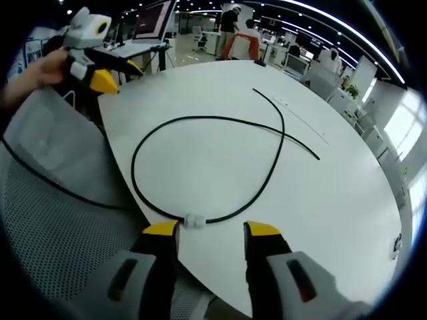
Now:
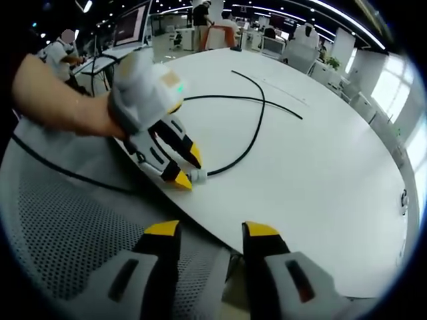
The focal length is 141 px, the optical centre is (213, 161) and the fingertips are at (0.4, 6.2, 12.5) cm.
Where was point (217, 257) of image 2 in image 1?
[199, 300]
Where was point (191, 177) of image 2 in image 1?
[187, 222]
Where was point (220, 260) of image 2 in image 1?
[201, 302]
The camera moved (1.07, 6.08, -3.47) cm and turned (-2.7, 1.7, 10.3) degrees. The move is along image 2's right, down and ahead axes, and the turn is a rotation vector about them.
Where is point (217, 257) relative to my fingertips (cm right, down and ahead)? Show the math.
Match in image 1: (199, 300)
Lens distortion: too large to triangulate
Depth by eye ~ 16.2 cm
Right of the camera ~ 0.5 cm
Down from the camera ~ 13.2 cm
Offset = (right, down, depth) - fingertips = (0.5, 13.2, 16.2) - (0.4, 6.2, 12.5) = (0.1, 7.0, 3.7) cm
Between the fingers? no
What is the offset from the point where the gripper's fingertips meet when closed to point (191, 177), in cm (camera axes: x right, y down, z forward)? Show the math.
Match in image 1: (187, 222)
Lens distortion: too large to triangulate
Depth by eye ~ 23.8 cm
Right of the camera ~ -3.9 cm
Down from the camera ~ 2.7 cm
Offset = (right, down, depth) - fingertips = (-3.9, 2.7, 23.8) - (0.4, 6.2, 12.5) = (-4.3, -3.5, 11.3) cm
Between the fingers? no
